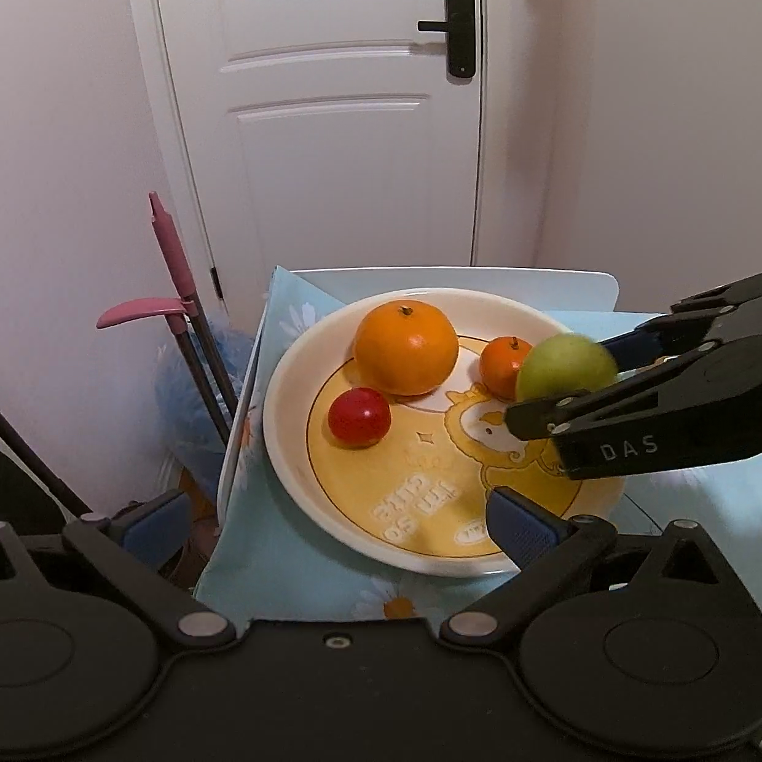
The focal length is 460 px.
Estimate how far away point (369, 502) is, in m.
0.23
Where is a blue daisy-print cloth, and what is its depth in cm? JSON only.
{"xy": [295, 578], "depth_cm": 20.4}
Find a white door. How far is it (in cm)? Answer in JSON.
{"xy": [344, 117], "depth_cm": 98.2}
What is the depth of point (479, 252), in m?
1.24
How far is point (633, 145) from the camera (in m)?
0.61
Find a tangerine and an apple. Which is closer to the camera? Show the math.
Tangerine: at (505, 366), depth ≈ 25.3 cm
Apple: at (565, 369), depth ≈ 19.1 cm
Comparison: 19.1 < 25.3
Closer: apple
